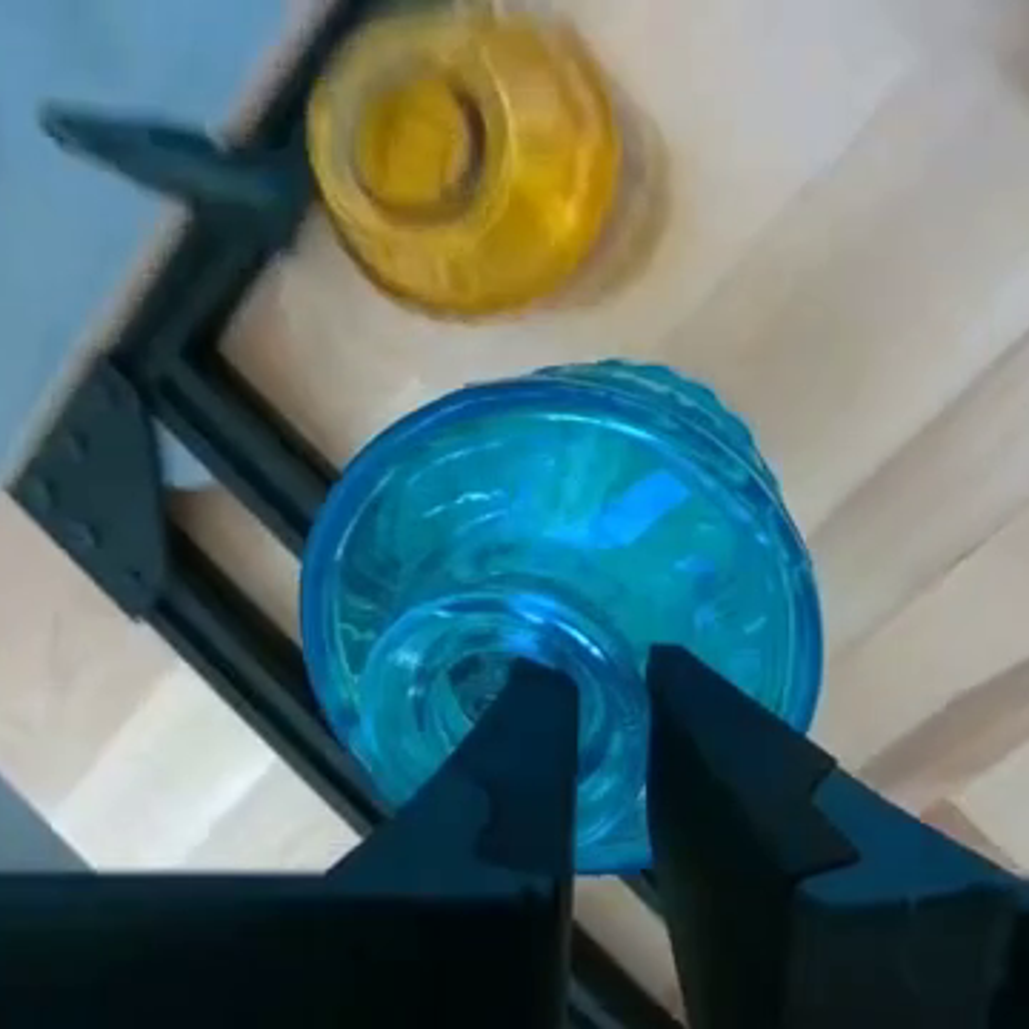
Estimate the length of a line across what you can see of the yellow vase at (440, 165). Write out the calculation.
Actual span ~ 5.7 cm
Edges: (318, 178), (622, 147)
Span in pixels = sqrt((622 - 318)**2 + (178 - 147)**2) = 306 px
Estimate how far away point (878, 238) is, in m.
0.222
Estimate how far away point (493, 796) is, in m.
0.069
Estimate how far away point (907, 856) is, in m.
0.061
